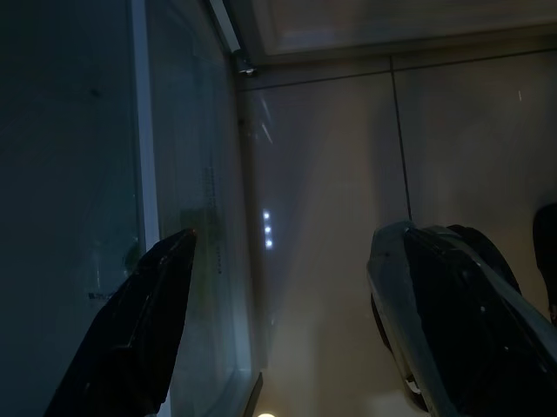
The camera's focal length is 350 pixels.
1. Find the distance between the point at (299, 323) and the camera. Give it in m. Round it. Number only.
0.53
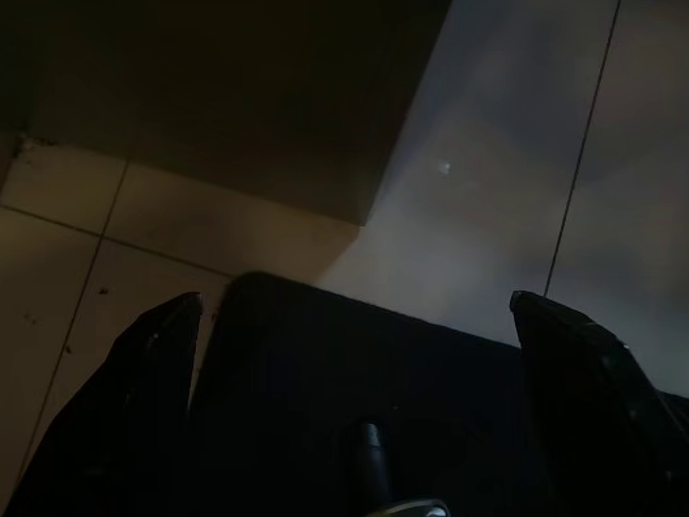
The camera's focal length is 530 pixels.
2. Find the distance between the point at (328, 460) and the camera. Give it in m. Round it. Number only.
0.64
